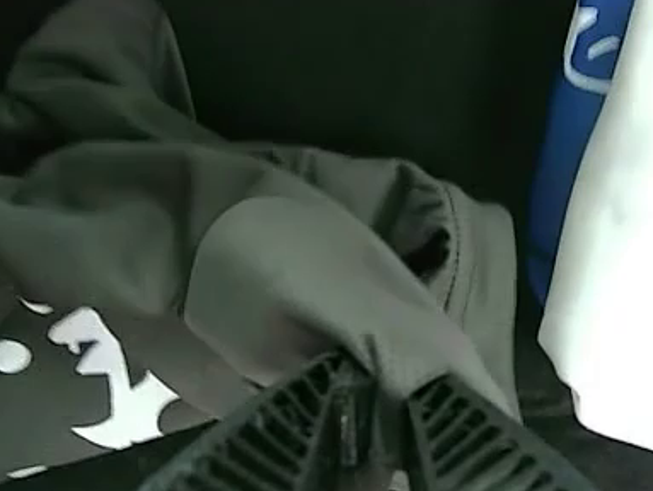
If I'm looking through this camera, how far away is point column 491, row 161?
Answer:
Roughly 29.4cm.
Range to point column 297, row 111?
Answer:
Roughly 29.9cm.
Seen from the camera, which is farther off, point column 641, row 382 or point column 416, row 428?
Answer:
Point column 641, row 382.
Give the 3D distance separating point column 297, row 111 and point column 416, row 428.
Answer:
Roughly 20.5cm.
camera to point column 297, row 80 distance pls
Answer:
Roughly 30.0cm.
